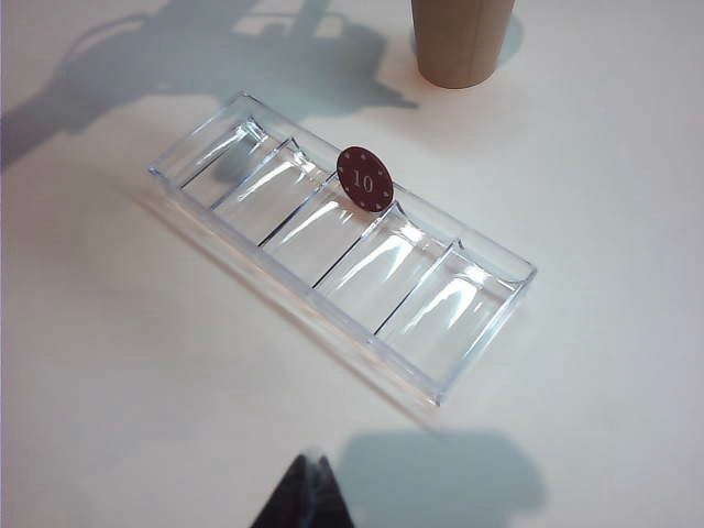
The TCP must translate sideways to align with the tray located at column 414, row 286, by 0.035m to the right.
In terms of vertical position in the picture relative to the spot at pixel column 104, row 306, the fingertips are further down.
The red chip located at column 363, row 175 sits 0.189m from the gripper's fingertips.
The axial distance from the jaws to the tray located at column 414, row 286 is 0.152m.
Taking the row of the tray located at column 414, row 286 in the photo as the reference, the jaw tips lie below it.
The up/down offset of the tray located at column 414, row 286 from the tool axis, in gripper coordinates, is 0.064m down.
